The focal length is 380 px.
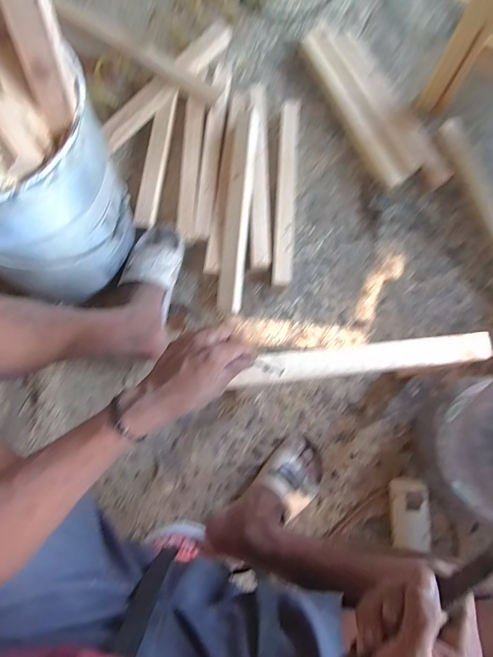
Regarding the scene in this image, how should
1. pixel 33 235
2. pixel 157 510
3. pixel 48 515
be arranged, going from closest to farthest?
pixel 48 515
pixel 33 235
pixel 157 510

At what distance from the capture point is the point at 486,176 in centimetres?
85.3

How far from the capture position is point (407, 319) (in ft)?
2.56

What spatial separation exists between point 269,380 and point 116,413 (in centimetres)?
19.0

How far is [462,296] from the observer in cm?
79.0

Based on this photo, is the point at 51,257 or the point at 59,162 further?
the point at 51,257

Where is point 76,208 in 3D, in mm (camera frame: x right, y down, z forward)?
(-234, -166, 526)

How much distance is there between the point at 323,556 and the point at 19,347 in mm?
470

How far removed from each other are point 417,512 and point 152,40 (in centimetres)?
116.5

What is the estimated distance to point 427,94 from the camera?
86.9cm

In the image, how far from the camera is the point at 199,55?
0.87 metres

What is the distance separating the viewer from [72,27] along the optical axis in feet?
2.56

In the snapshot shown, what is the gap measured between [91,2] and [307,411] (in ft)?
3.67

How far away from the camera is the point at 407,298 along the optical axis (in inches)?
31.09

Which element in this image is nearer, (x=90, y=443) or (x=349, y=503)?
(x=90, y=443)

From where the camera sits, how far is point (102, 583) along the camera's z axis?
1.310ft

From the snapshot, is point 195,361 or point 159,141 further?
point 159,141

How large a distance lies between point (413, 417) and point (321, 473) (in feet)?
0.69

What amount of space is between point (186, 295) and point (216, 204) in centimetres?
19.7

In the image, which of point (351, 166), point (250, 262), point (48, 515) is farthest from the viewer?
point (351, 166)

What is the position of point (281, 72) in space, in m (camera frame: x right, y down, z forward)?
(0.084, -0.620, 0.927)

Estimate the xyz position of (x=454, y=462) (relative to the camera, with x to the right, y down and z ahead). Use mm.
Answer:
(304, 197, 560)

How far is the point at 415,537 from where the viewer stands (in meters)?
0.63
